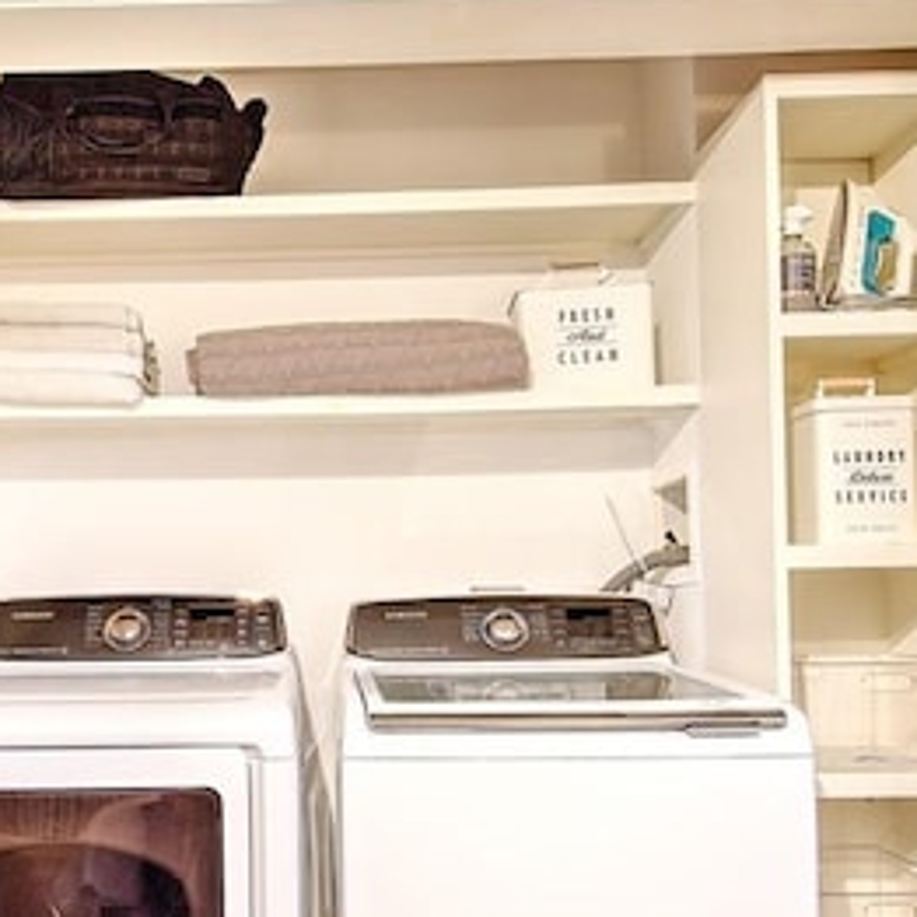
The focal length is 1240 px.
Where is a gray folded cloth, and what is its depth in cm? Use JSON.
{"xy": [362, 358], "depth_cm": 226.5}
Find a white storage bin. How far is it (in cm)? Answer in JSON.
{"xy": [890, 712], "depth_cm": 217.1}
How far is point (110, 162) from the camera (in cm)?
229.6
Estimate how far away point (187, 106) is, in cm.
231.4
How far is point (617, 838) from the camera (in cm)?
170.8
